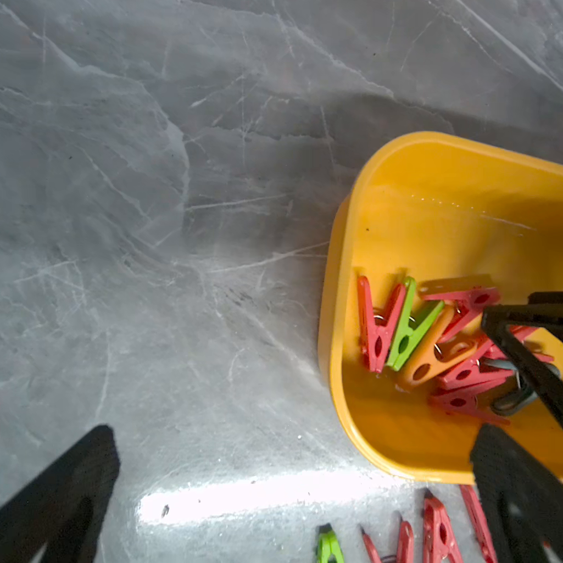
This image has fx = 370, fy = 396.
**With the camera turning leftward, would whatever is at the centre of the current view leave the shot earlier or later than the red peg @ (438, 539)?
(A) earlier
(B) later**
B

**Which of the red peg @ (438, 539) or the green clothespin @ (409, 333) would a wiper moving upward from the image's bottom border reach sooner?
(A) the green clothespin
(B) the red peg**
B

**Reading the image line by line, starting at the top like a page of text, which of the green clothespin @ (409, 333) or the red peg @ (438, 539) comes later?
(A) the green clothespin
(B) the red peg**
B

